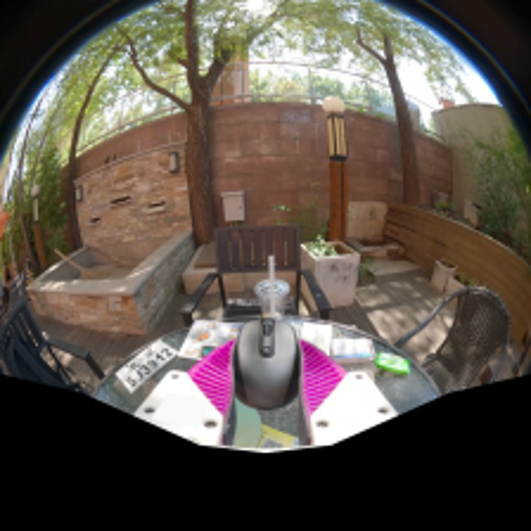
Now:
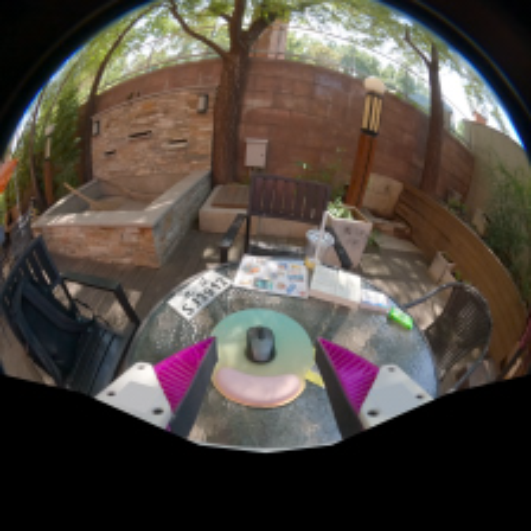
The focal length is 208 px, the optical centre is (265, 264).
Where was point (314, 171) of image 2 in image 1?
[293, 214]
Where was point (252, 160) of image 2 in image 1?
[231, 214]
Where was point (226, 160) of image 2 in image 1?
[205, 218]
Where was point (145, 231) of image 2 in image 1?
[127, 299]
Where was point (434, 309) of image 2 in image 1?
[445, 322]
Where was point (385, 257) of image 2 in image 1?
[382, 284]
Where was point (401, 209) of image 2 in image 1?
[391, 230]
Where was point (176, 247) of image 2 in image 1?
[163, 313]
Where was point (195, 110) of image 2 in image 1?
[168, 170]
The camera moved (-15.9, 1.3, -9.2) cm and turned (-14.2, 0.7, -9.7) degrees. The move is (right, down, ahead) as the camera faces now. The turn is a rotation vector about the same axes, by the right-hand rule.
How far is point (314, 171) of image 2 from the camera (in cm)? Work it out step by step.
Same point in image 1: (293, 214)
Lens distortion: too large to triangulate
Depth ≈ 312.9 cm
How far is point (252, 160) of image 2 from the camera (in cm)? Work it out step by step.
Same point in image 1: (231, 214)
Lens distortion: too large to triangulate
Depth ≈ 285.7 cm
